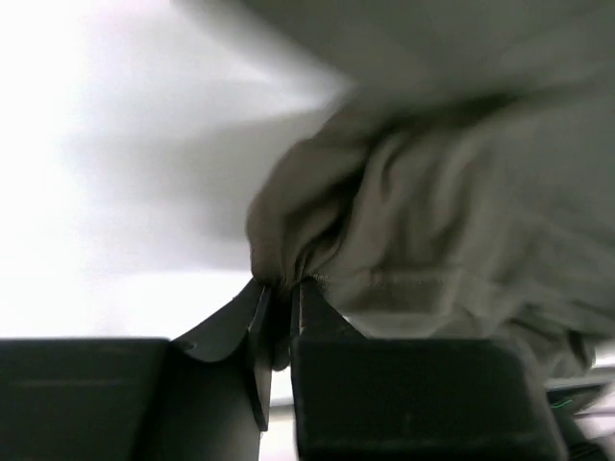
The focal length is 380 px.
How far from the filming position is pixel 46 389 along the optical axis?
0.03 metres

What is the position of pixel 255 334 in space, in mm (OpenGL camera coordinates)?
(-10, -22, -82)

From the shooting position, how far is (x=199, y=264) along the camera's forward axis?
0.26 metres

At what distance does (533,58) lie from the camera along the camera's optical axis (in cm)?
16.3

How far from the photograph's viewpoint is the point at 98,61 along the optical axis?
0.17 m

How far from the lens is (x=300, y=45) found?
16.6cm

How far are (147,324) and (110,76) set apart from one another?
180 mm

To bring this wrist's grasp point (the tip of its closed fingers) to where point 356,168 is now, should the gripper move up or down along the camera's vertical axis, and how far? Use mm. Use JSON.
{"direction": "up", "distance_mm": 48}

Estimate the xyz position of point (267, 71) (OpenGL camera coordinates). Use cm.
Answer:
(-1.6, 8.1, -18.7)

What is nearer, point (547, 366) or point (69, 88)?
point (69, 88)

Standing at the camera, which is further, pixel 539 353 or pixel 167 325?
pixel 539 353

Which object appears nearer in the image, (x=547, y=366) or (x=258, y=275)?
(x=258, y=275)

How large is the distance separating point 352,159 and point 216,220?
101mm

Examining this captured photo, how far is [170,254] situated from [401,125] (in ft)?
0.53

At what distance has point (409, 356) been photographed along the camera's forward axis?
0.108 ft

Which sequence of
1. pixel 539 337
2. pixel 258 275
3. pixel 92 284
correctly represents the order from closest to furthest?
pixel 258 275
pixel 92 284
pixel 539 337

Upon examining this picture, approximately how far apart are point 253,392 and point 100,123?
167mm

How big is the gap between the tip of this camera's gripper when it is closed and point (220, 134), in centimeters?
9.6

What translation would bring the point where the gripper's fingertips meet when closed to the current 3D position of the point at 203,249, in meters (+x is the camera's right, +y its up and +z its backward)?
(-0.059, 0.007, -0.100)

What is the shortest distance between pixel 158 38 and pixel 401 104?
11.5 cm

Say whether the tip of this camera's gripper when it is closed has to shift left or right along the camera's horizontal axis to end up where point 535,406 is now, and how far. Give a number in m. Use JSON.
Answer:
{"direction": "right", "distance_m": 0.025}

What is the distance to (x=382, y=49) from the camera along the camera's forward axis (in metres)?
0.16

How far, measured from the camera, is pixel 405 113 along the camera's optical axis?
17.8 centimetres

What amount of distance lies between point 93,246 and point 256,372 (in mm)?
193

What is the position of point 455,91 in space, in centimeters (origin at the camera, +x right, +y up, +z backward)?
(7.0, 6.4, -16.9)

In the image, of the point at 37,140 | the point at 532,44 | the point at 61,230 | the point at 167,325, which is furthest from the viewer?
the point at 167,325

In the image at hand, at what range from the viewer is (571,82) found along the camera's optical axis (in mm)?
171
